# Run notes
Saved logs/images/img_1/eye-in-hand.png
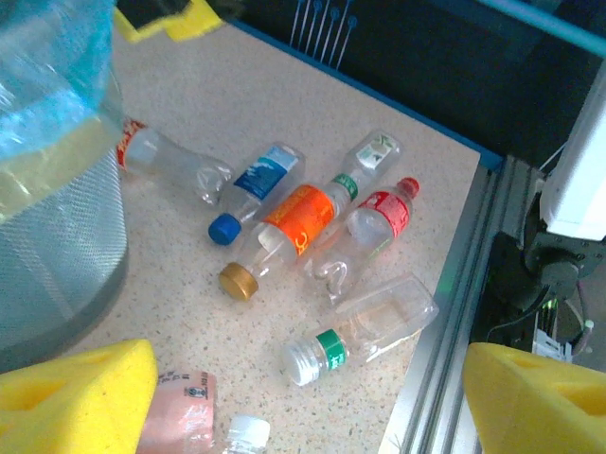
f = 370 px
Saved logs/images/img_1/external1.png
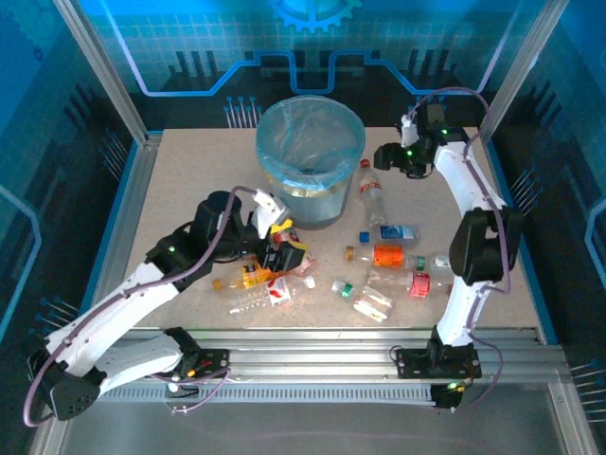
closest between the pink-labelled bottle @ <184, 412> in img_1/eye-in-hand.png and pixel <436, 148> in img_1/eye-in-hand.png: the pink-labelled bottle @ <184, 412> in img_1/eye-in-hand.png
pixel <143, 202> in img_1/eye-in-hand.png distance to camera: 440 millimetres
